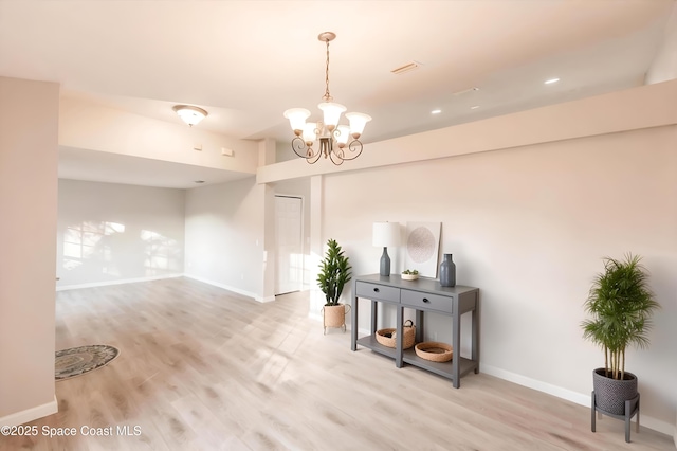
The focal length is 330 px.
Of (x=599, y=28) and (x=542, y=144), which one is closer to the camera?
(x=599, y=28)

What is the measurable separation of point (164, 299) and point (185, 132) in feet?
10.8

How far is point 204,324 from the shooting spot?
4875 millimetres

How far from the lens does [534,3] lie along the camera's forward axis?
2.10 metres

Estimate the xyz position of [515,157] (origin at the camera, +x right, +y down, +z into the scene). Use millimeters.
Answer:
(1697, -654, 3148)

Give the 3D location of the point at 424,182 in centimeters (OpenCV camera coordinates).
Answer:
(101, -50, 384)

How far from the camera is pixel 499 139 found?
3.17m

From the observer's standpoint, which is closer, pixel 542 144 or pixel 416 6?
pixel 416 6

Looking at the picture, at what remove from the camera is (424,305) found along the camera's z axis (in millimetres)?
3262

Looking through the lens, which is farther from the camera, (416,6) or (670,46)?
(670,46)

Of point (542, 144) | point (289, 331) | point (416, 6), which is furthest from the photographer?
point (289, 331)

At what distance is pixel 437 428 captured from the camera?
7.93 feet

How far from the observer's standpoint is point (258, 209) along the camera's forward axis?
250 inches

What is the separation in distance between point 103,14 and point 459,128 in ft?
10.1

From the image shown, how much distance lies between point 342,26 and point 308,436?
9.49ft

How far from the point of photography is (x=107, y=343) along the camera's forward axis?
408 centimetres

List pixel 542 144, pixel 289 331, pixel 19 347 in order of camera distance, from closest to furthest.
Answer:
pixel 19 347 < pixel 542 144 < pixel 289 331

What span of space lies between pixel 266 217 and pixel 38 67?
4.02 m

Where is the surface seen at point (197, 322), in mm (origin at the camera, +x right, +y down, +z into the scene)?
(-2133, 1462, 4965)

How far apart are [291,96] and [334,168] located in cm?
138

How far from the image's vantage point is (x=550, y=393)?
289cm

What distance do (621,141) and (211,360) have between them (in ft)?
14.3

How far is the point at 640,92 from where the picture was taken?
2.48 metres
